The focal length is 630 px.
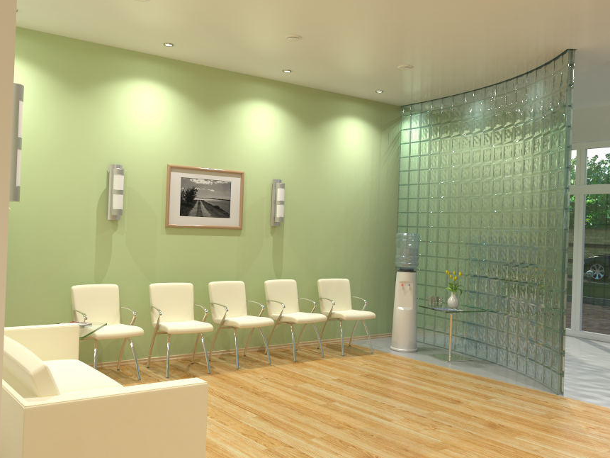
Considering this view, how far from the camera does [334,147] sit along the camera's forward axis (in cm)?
841

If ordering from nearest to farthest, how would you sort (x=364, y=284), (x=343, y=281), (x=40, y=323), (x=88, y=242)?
1. (x=40, y=323)
2. (x=88, y=242)
3. (x=343, y=281)
4. (x=364, y=284)

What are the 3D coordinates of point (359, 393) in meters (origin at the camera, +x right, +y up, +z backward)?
(0.51, -1.54, -5.88)

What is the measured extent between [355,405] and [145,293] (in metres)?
2.67

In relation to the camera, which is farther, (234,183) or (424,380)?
(234,183)

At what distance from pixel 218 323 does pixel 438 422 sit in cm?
281

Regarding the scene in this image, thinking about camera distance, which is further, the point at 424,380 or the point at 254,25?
the point at 424,380

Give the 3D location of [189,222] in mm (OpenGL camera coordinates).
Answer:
(-1311, 69, -7114)

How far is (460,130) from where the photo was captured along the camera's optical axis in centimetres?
820

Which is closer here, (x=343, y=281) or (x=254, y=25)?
(x=254, y=25)

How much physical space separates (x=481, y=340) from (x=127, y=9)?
5.46 meters

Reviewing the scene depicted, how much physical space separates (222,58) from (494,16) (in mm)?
2958

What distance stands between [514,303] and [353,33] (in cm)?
354

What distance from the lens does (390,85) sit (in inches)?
310

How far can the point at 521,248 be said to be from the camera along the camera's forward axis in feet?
23.1

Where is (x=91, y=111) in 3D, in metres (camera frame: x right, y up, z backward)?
(-2.19, 1.20, -6.41)

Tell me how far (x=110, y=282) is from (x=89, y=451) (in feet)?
13.0

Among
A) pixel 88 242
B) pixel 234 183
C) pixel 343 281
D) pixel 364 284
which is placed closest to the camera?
pixel 88 242

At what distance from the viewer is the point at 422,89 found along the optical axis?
8.05 metres

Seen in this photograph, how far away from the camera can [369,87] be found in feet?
26.3

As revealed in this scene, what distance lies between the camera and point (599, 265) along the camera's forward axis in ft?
31.2

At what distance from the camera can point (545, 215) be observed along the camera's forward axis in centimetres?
657

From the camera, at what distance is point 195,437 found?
10.2ft
